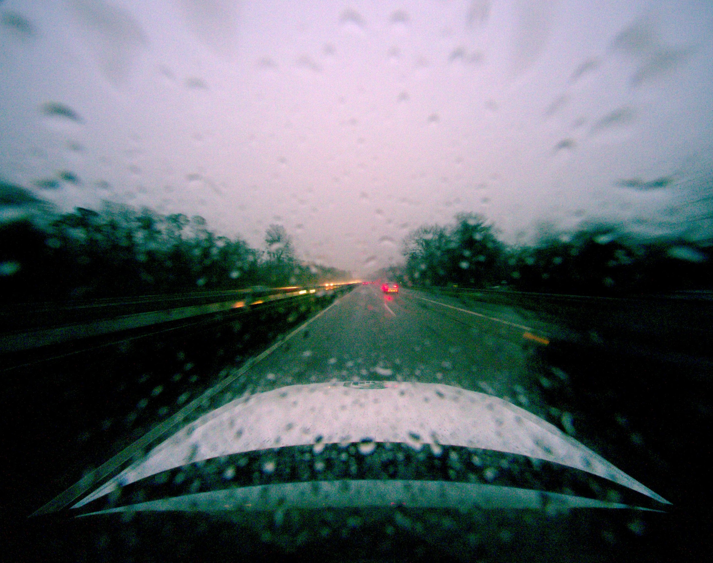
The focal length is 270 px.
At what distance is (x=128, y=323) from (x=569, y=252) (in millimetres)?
29049

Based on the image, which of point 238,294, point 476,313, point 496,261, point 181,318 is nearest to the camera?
point 181,318

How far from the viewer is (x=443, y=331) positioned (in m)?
8.06

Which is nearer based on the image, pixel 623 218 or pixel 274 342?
pixel 274 342

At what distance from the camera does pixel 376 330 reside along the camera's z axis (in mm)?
8276

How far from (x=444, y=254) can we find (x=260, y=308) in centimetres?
5590

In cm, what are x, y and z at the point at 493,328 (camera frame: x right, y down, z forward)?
(418, 153, 843)

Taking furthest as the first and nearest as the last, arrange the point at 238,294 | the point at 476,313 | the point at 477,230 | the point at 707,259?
the point at 477,230, the point at 707,259, the point at 476,313, the point at 238,294

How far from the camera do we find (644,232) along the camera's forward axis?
60.4 feet

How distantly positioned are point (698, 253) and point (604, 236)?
6391mm

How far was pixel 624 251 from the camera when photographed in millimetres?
18611

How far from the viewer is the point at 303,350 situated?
5991 mm

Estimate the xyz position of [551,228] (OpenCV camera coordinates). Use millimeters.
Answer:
(17772, -4751, 24889)

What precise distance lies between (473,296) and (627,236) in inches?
441

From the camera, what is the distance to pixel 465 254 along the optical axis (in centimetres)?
6068

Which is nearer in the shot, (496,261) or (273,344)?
(273,344)

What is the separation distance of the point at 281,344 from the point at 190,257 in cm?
5823

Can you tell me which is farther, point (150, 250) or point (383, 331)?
point (150, 250)

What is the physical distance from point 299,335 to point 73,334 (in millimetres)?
4694

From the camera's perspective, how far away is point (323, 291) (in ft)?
79.9

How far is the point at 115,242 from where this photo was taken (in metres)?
51.3

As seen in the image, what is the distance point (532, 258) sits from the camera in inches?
1141

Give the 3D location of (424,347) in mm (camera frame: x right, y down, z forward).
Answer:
(1504, 1585, 6369)
